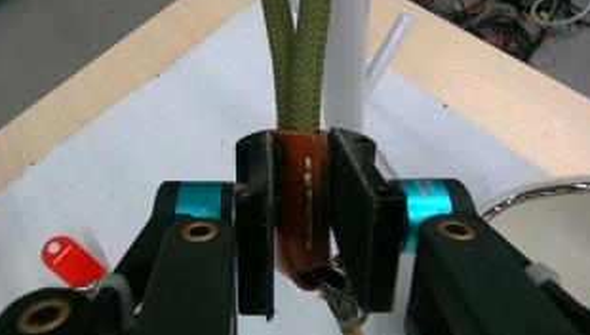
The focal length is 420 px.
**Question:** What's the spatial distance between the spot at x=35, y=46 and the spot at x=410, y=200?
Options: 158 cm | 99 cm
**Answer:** 158 cm

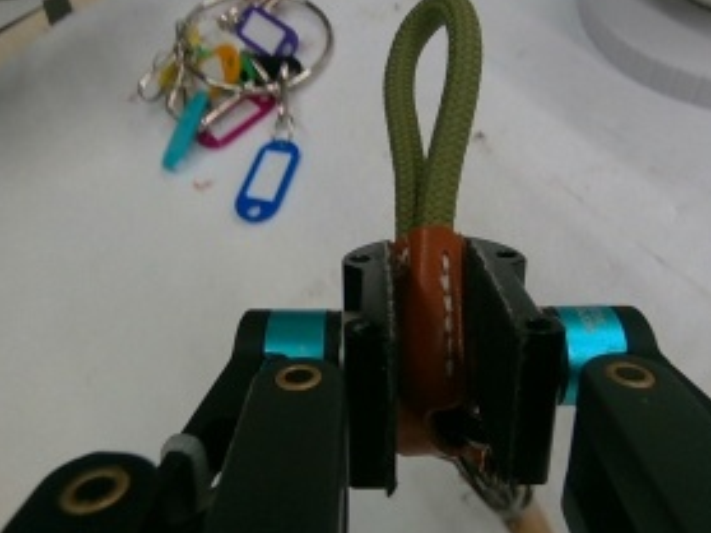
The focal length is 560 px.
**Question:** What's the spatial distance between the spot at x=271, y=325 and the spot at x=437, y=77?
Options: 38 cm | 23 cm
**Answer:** 23 cm

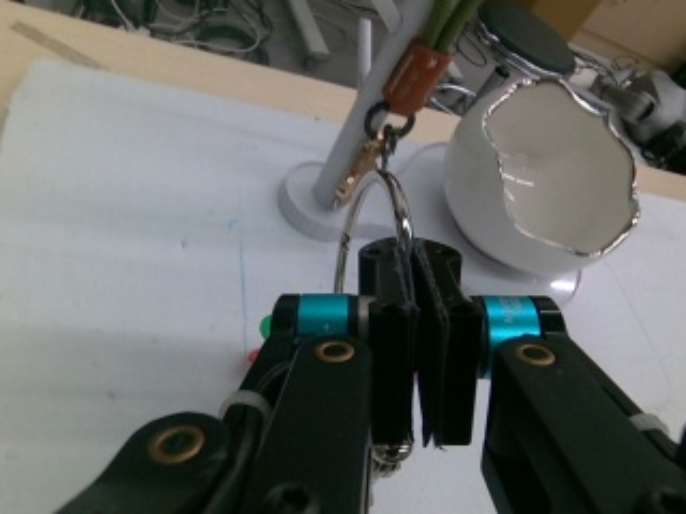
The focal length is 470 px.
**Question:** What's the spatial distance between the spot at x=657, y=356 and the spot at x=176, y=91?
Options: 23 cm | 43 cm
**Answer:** 43 cm

